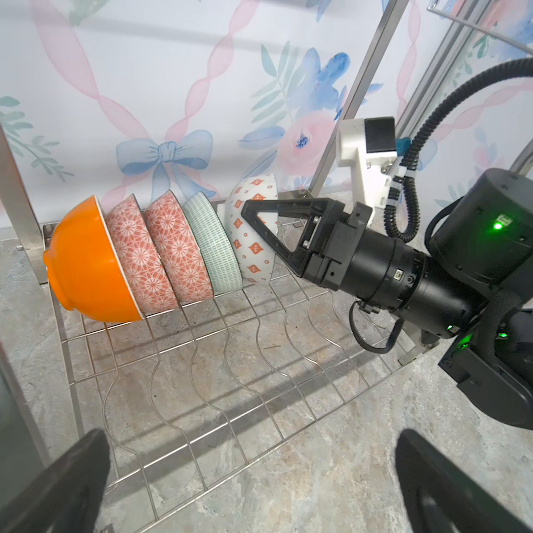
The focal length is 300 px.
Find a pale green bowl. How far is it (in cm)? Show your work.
Location: (212, 249)
Opposite edges: (195, 195), (231, 291)
Size in the image = √((231 − 195)² + (291 − 195)²) = 103 px
Physical size ≈ 10.1 cm
Distance = focal length × physical size / size in the image = 300 × 10.1 / 103 = 29.4 cm
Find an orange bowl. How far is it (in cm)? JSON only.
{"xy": [87, 268], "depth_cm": 23.9}
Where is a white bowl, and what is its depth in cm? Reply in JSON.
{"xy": [257, 190], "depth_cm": 28.9}
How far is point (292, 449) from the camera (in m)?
0.306
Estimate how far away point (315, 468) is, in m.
0.300
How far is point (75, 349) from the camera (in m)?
0.315
